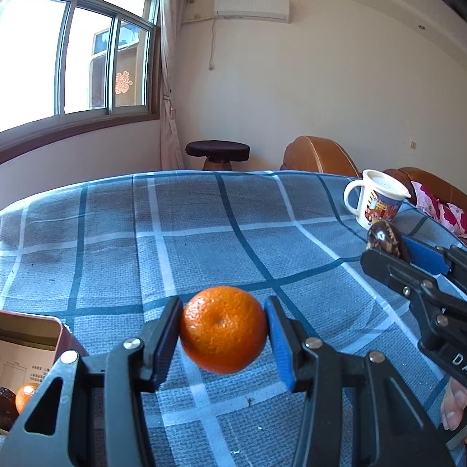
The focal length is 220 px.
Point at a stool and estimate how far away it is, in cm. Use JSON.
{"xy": [216, 153], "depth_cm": 181.3}
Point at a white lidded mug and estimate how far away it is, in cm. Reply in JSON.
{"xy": [375, 202], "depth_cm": 31.3}
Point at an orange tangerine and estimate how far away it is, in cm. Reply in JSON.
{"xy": [224, 330], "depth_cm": 9.5}
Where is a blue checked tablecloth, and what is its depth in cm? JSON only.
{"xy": [121, 234], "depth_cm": 25.3}
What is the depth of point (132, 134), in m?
1.585
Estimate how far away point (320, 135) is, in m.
2.003
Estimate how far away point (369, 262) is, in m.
0.114
